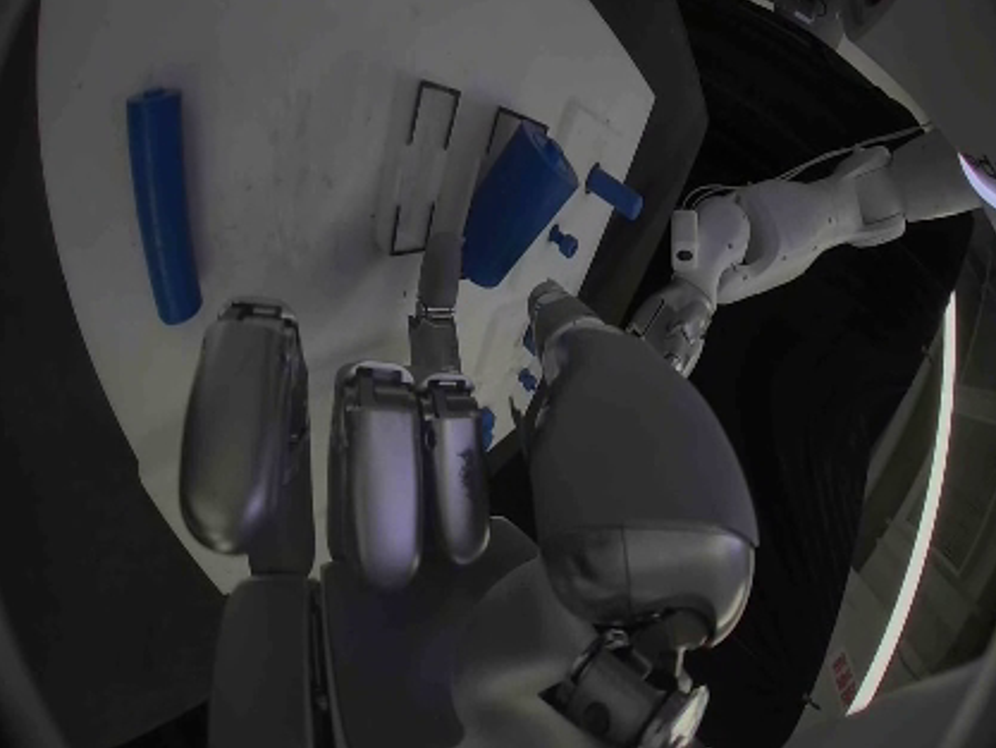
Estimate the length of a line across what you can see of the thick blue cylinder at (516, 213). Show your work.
Real span ≈ 3.1 cm
Endpoints: (479, 186), (541, 231)
Apparent span = √((541 - 479)² + (231 - 186)²) = 77 px
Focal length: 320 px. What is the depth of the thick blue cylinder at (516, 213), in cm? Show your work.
Distance from the camera = focal length × real span / apparent span = 320 × 3.1 / 77 = 12.9 cm
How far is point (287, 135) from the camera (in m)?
0.082
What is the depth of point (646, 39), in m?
0.199
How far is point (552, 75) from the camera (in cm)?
15.0
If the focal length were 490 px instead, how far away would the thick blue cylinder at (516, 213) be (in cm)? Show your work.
Distance from the camera = focal length × real span / apparent span = 490 × 3.1 / 77 = 19.7 cm
